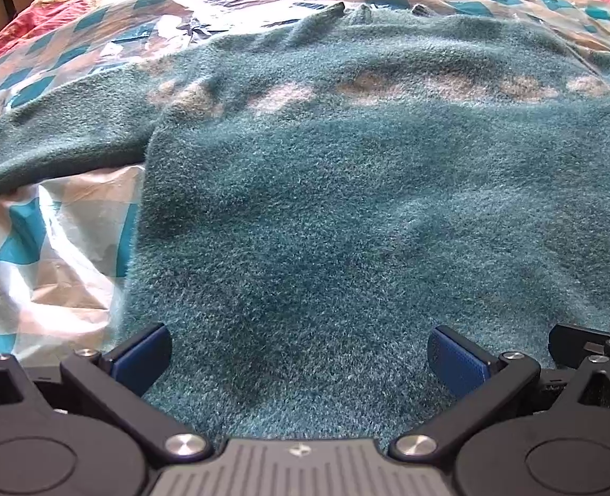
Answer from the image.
How far is point column 481, row 363 located from point column 71, row 55?
(1) 59.2 centimetres (2) 30.7 centimetres
Answer: (1) 59.2 centimetres
How far is point column 490, row 79 located from point column 280, row 246?
(1) 24.8 centimetres (2) 7.1 centimetres (3) 13.3 centimetres (4) 46.2 centimetres
Answer: (1) 24.8 centimetres
How far is point column 437, row 307 located from point column 243, row 94?
(1) 75.1 centimetres (2) 41.4 centimetres (3) 22.8 centimetres (4) 12.6 centimetres
Answer: (3) 22.8 centimetres
Nearer to camera: point column 490, row 79, or point column 280, row 246?
(1) point column 490, row 79 (2) point column 280, row 246
Answer: (2) point column 280, row 246
Give me the depth of point column 481, row 363.
(1) 9.9 centimetres (2) 21.4 centimetres
Answer: (1) 9.9 centimetres
Hey, which is nearer the camera, point column 71, row 55 or point column 397, row 192?
(1) point column 71, row 55 (2) point column 397, row 192
Answer: (2) point column 397, row 192
which of point column 437, row 307 and point column 243, row 94 does the camera see from farther away
(1) point column 437, row 307 (2) point column 243, row 94
Answer: (2) point column 243, row 94
